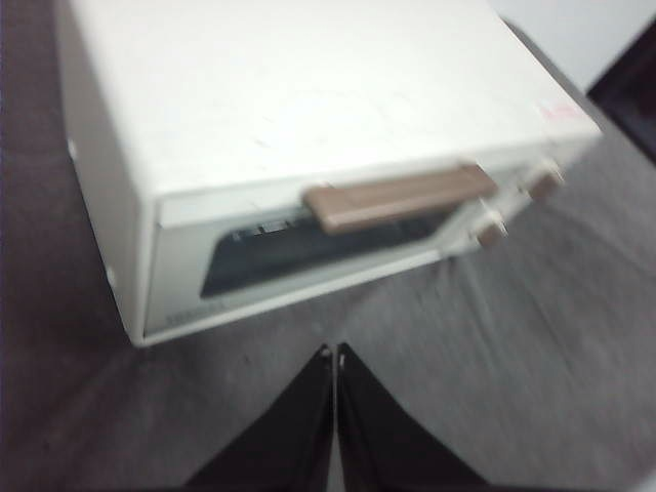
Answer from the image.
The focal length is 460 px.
- how much further does the gripper need to advance to be level with the handle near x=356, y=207
Answer in millimeters. Answer in JSON.
- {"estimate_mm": 125}
- If the end effector should aim straight at the handle, what in-plane move is needed in millimeters? Answer in JSON. Positive means left and down.
- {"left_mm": -11, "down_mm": -4}
